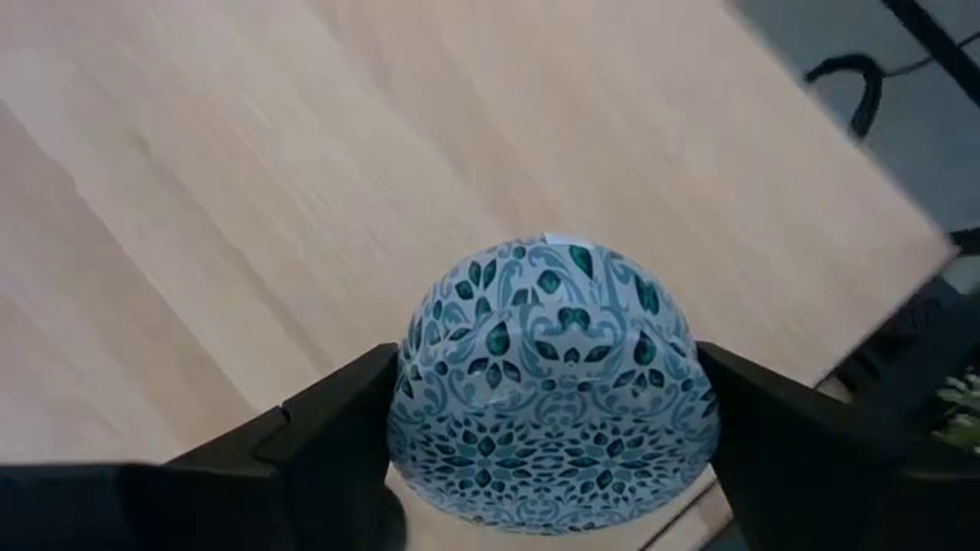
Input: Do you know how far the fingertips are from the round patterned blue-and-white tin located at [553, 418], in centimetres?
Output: About 2.7 centimetres straight-line.
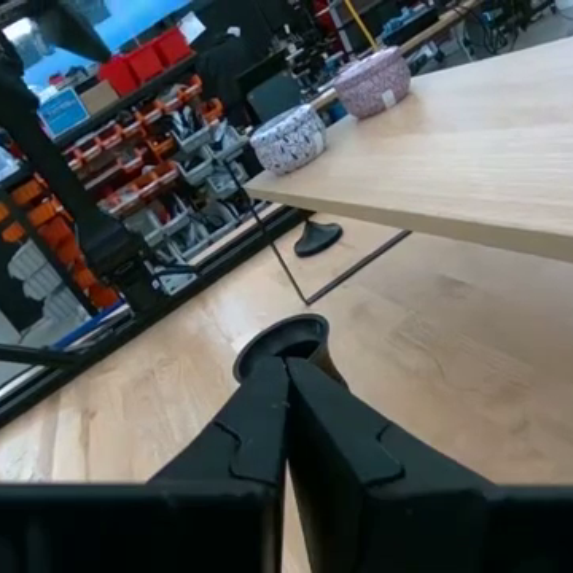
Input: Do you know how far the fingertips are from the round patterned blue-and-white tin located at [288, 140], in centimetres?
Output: About 35.6 centimetres straight-line.
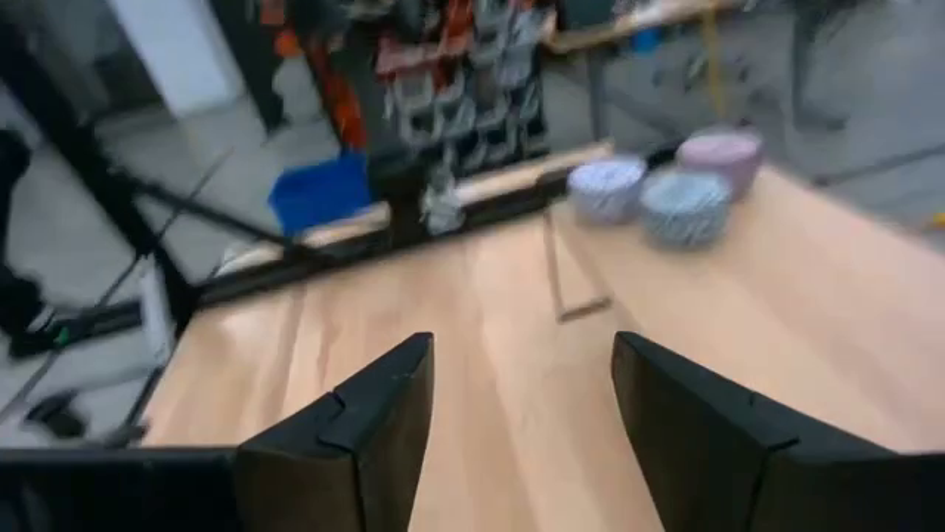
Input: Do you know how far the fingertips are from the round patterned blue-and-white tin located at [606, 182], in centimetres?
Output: About 31.1 centimetres straight-line.
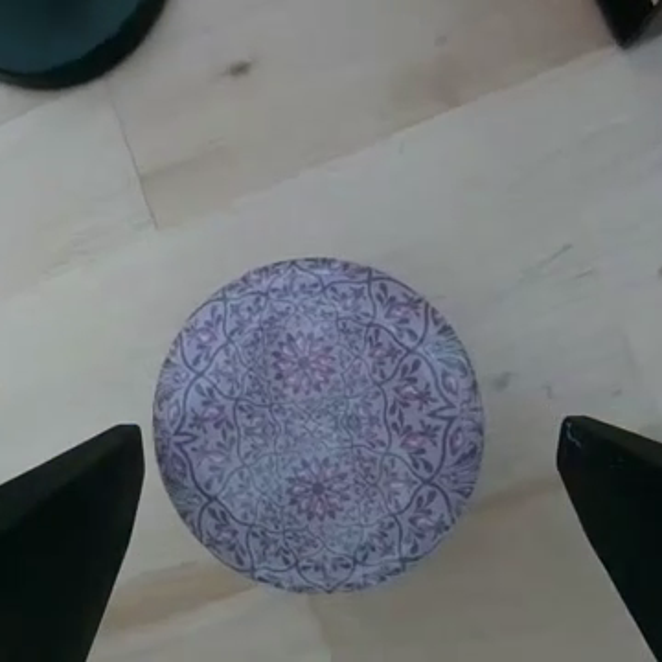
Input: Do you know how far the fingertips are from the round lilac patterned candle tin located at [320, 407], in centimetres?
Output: About 0.8 centimetres straight-line.
